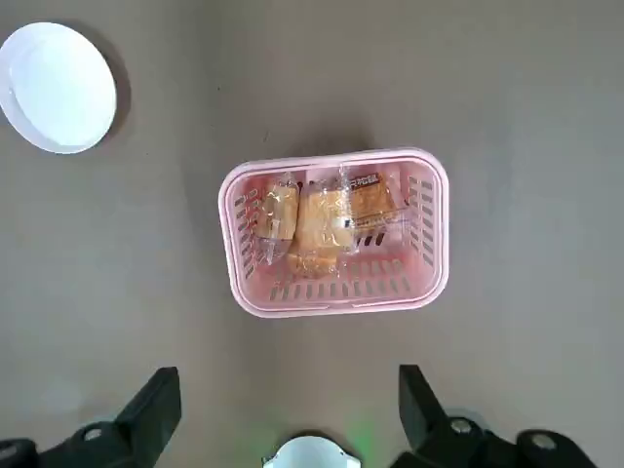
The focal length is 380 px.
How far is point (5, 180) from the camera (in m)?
0.62
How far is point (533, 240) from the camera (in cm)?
60.0
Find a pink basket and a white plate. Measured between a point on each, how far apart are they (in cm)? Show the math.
Pink basket: at (393, 275), depth ≈ 53.1 cm
White plate: at (57, 83), depth ≈ 57.7 cm
Difference across the image ≈ 58.5 cm
Depth difference = 57.7 - 53.1 = 4.6 cm
Straight-line distance = sqrt(difference across the image^2 + depth difference^2) = sqrt(58.5^2 + 4.6^2) = 58.7 cm
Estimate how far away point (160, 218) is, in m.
0.62
